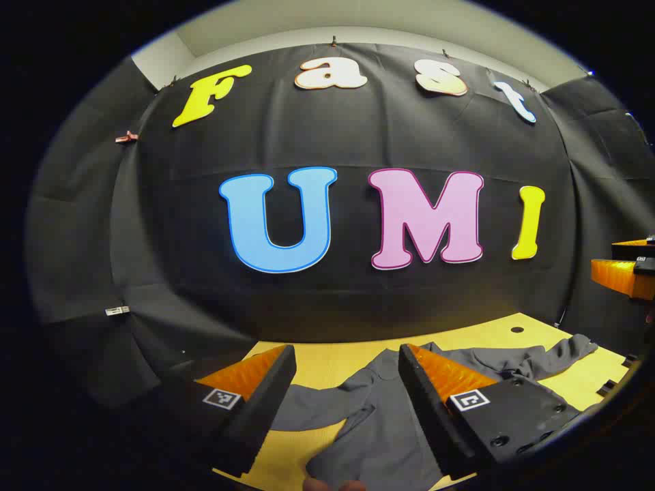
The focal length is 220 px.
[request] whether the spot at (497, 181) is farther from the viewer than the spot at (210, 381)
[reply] yes
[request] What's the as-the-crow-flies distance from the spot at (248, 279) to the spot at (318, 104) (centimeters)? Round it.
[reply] 63 centimeters
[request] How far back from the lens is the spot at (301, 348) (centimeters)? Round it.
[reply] 67 centimeters
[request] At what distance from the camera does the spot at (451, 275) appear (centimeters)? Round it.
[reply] 59 centimeters
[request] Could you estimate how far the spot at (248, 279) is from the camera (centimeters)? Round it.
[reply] 62 centimeters
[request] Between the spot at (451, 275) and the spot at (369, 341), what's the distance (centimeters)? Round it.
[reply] 37 centimeters
